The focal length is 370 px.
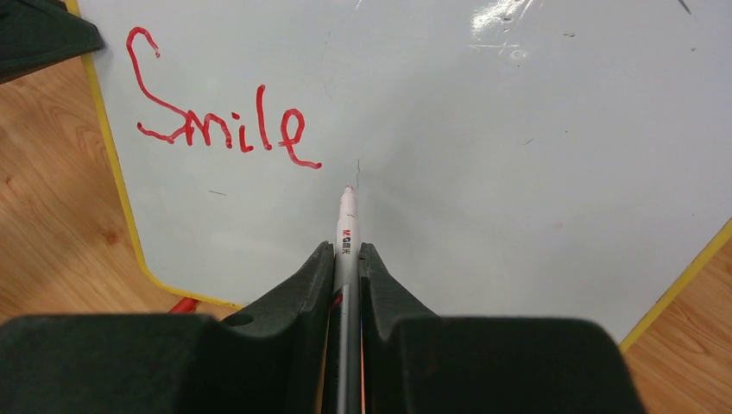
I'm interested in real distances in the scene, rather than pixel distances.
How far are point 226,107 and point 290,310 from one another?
0.491ft

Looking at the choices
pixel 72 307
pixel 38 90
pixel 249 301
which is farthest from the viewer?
pixel 38 90

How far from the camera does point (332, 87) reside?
0.594 feet

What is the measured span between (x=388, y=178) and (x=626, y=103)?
114mm

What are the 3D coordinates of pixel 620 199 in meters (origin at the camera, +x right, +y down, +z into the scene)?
(0.129, -0.003, 0.184)

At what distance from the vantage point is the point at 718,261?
0.325m

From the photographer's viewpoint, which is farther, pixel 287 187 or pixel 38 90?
pixel 38 90

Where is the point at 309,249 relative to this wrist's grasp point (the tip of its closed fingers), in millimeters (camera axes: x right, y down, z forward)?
(-28, 10, 92)

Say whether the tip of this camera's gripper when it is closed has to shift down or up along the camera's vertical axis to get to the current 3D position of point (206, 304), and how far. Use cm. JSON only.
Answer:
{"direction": "down", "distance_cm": 6.6}

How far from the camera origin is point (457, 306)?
0.246 meters

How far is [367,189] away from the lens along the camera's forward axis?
0.209 meters

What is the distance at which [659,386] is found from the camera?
29.2 centimetres

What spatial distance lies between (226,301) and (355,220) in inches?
6.66

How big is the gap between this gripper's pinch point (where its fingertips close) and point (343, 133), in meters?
0.072

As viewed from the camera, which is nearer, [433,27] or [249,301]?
[433,27]

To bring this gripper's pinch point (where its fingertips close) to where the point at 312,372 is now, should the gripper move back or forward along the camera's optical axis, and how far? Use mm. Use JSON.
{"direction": "back", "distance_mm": 68}

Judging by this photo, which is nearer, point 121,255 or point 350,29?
point 350,29

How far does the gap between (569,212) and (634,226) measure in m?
0.034

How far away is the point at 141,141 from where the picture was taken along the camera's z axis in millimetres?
219

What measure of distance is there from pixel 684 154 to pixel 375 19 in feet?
0.504

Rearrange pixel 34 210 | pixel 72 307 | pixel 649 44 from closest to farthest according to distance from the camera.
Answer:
1. pixel 649 44
2. pixel 72 307
3. pixel 34 210

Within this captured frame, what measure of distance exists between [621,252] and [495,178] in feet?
0.271

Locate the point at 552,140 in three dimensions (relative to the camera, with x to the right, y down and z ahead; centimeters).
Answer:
(9.0, -3.1, 17.5)

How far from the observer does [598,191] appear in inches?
7.24

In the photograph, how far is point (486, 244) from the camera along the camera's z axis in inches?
8.37

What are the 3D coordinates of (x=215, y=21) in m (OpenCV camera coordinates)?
(-0.070, -0.087, 0.174)

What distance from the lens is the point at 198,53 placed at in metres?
0.184
